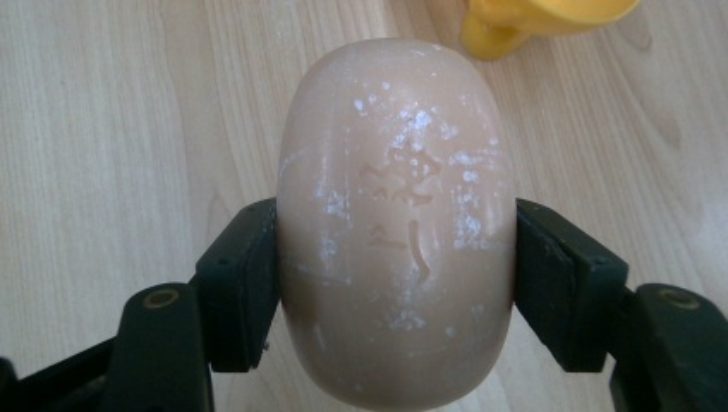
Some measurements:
Q: The point at (23, 103) is how far from the point at (107, 74)? Answer in millimeters. Format: JSON
A: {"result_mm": 42}
Q: In this image, is the point at (169, 165) over 420 mm away from the camera? Format: JSON
A: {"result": false}
Q: Measure the point at (115, 18) to the point at (169, 165), straight line. Answer in millimeters. Format: JSON
A: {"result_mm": 81}
